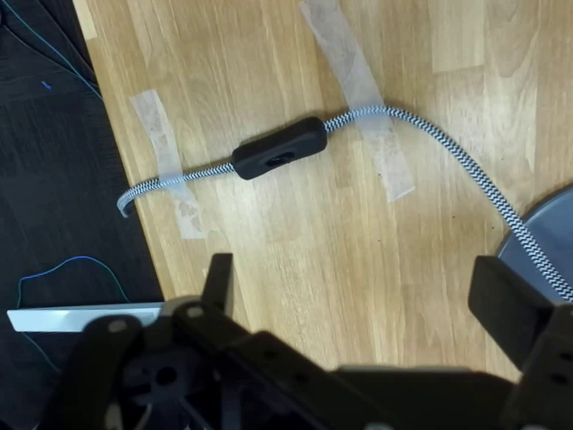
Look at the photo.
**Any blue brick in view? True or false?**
False

